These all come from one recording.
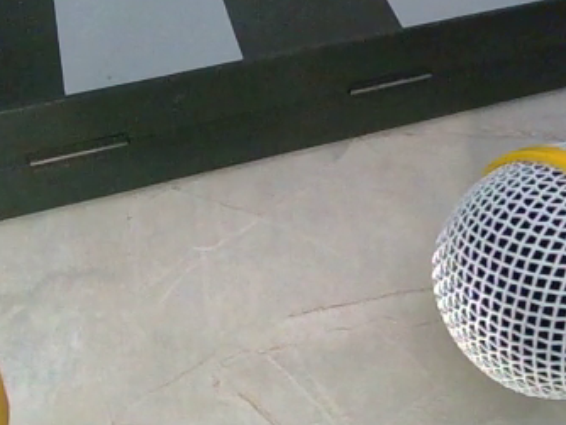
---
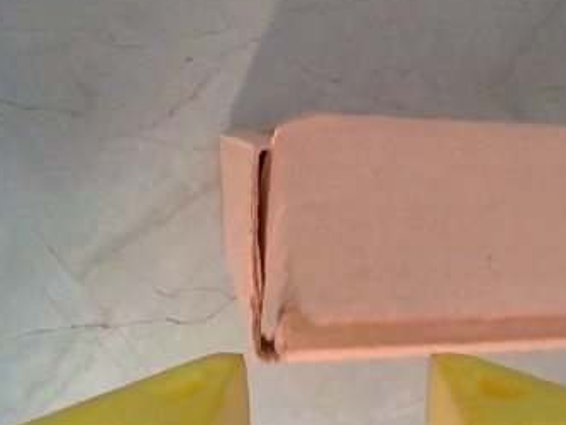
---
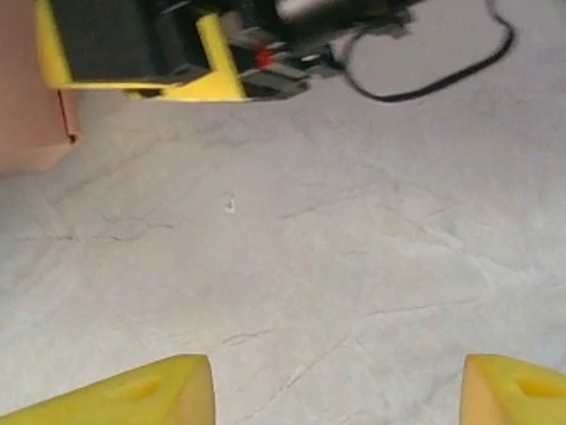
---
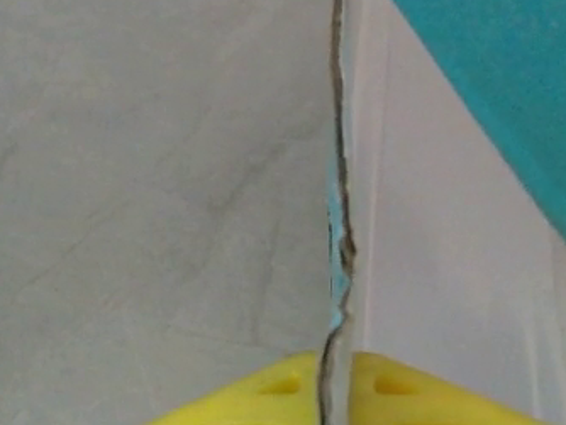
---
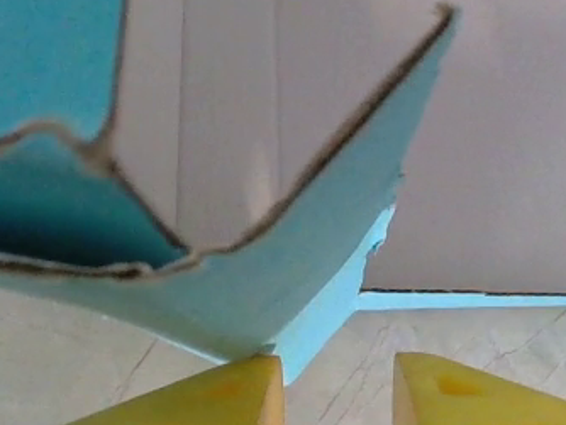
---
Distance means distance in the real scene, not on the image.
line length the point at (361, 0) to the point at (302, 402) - 123 millimeters
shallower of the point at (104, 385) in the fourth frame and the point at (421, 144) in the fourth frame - the point at (104, 385) in the fourth frame
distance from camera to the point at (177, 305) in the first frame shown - 165 millimeters
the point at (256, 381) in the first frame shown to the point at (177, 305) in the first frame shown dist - 27 millimeters
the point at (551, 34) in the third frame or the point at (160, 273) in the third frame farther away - the point at (551, 34) in the third frame
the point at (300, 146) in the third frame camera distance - 408 millimeters
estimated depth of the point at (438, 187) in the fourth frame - 356 millimeters
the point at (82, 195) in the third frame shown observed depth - 331 millimeters
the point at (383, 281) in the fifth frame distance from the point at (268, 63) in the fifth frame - 72 millimeters
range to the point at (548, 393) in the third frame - 78 millimeters
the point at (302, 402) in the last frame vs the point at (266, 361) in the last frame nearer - the point at (266, 361) in the last frame
